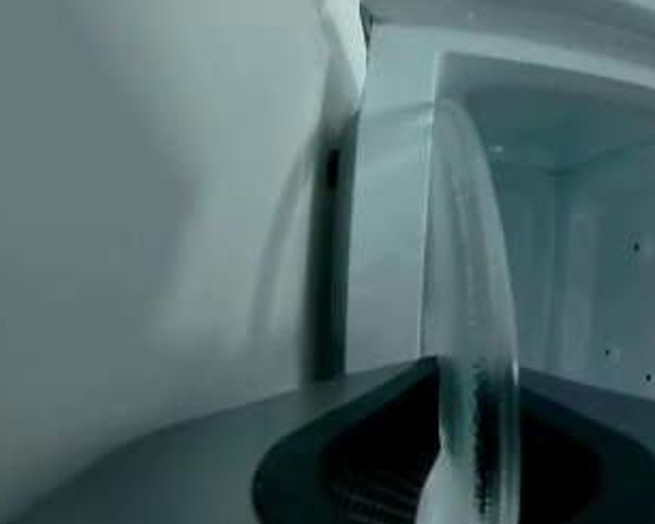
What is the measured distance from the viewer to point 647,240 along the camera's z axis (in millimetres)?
169

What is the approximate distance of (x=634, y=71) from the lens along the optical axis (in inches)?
3.17

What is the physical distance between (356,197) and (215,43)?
6.7 centimetres

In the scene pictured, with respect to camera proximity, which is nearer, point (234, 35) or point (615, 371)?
point (234, 35)

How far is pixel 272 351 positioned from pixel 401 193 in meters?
0.07

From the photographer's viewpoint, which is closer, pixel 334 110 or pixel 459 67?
pixel 459 67

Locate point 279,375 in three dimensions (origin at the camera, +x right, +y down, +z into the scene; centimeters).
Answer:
(-1.8, 4.0, 12.2)

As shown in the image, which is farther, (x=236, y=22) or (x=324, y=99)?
(x=324, y=99)

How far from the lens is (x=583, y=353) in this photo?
27.3 centimetres

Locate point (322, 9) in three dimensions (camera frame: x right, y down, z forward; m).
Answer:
(-0.010, -0.101, 0.112)

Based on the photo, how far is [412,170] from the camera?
0.11 m

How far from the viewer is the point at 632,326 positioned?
0.20 m

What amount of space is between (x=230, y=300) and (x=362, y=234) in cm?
4.9

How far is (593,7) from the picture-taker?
2.32 inches

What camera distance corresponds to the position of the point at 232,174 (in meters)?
0.09

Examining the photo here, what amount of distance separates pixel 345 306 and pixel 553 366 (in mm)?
335

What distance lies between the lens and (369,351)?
119mm
